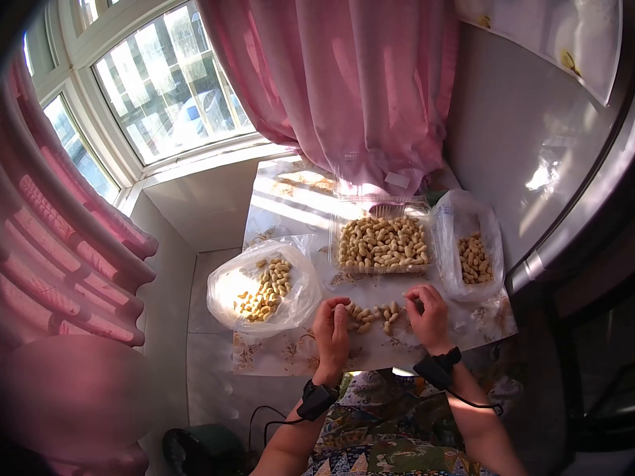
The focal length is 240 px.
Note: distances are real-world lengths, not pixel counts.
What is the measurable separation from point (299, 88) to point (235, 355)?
62.9 centimetres

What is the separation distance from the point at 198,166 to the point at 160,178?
0.199 meters

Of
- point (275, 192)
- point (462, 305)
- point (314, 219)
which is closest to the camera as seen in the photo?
point (462, 305)

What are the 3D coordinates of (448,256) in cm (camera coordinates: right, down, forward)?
(25.3, 3.6, 42.2)

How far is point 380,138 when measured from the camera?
603 millimetres

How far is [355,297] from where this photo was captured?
46.7cm

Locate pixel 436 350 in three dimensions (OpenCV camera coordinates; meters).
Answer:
(0.199, 0.197, 0.349)

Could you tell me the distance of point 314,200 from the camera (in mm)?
628

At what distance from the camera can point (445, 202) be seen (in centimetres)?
46.5

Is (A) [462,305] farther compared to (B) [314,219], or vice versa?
(B) [314,219]

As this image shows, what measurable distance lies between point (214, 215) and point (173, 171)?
26.9 centimetres

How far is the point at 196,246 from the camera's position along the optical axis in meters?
1.191

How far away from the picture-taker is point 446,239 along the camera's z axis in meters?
0.434

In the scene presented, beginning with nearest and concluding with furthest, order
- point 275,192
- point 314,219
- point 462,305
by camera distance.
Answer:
1. point 462,305
2. point 314,219
3. point 275,192

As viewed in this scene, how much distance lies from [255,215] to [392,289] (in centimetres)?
38.9

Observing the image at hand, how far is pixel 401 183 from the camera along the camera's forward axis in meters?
0.567

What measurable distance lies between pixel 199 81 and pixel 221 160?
31.4cm

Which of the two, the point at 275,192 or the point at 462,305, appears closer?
the point at 462,305

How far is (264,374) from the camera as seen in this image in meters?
0.412

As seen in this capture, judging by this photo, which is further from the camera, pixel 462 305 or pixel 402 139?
pixel 402 139

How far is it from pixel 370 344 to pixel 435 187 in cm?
44.1

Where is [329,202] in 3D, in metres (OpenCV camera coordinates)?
(0.031, -0.091, 0.620)

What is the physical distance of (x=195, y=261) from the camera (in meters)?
1.216
